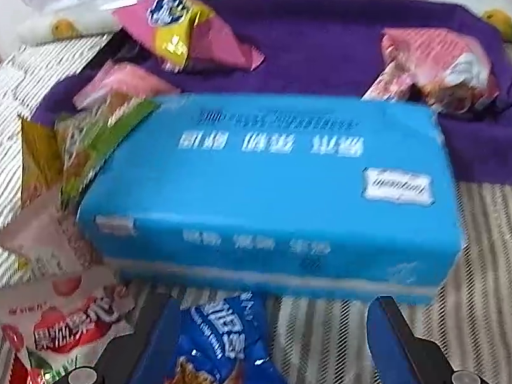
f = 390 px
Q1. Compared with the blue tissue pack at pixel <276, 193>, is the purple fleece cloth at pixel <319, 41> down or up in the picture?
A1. Up.

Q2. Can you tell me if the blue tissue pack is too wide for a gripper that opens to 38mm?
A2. Yes.

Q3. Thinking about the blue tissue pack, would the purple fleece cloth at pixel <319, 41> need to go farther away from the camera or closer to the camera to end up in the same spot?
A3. Closer.

